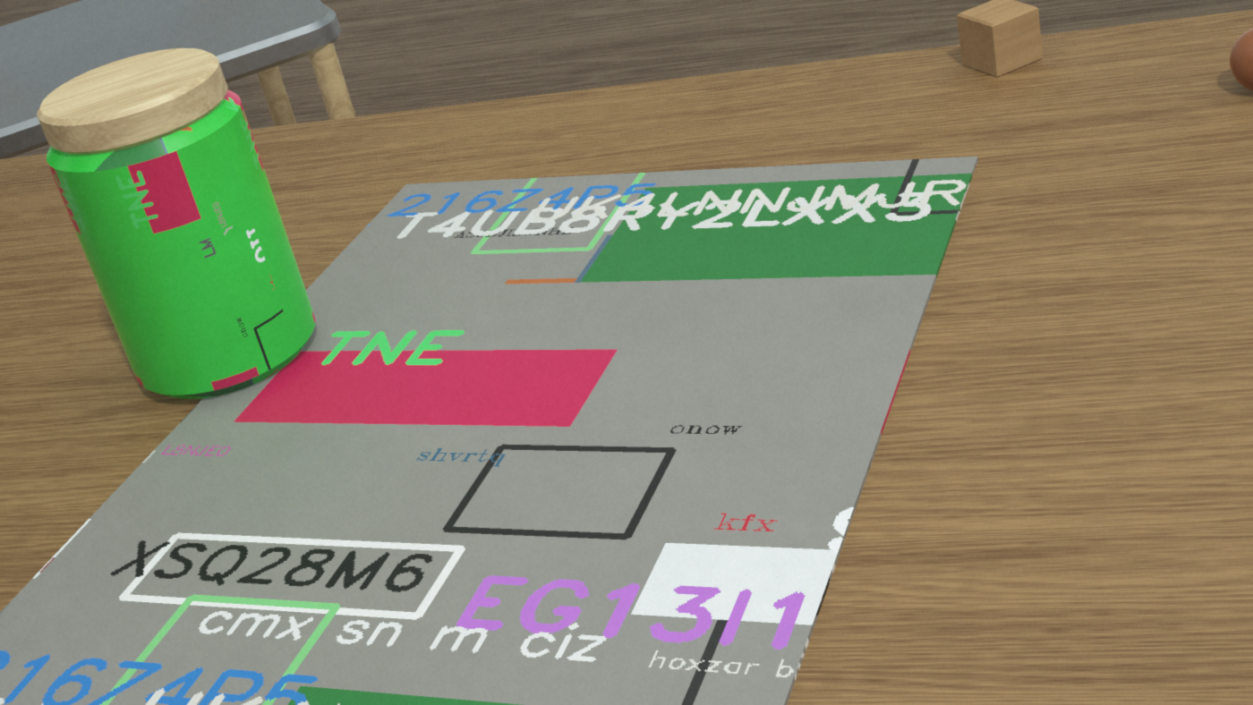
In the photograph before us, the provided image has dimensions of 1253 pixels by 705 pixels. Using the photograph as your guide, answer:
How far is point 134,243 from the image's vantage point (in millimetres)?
648

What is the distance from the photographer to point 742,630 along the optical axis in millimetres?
492

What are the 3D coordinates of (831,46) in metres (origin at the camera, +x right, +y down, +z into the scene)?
(0.327, -0.488, 2.642)

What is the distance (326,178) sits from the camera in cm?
88.3

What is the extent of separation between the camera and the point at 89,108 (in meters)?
0.637

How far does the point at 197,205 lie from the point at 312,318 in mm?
85

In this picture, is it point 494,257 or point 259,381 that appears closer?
point 259,381

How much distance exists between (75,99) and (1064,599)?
1.377 ft

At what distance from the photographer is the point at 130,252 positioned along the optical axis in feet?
2.136

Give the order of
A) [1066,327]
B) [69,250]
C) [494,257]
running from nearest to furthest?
[1066,327] → [494,257] → [69,250]

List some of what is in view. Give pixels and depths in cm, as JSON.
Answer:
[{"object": "block", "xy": [1000, 37], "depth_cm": 80.4}]

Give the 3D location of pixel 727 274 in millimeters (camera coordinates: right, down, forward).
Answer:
(42, -33, 690)

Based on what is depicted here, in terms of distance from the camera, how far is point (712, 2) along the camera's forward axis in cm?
295.0

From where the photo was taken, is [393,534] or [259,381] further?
[259,381]

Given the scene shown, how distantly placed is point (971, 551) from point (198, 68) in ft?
1.167

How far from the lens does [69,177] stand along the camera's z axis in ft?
2.106

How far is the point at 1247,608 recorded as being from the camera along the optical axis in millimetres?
459

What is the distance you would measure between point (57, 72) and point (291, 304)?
1183 mm
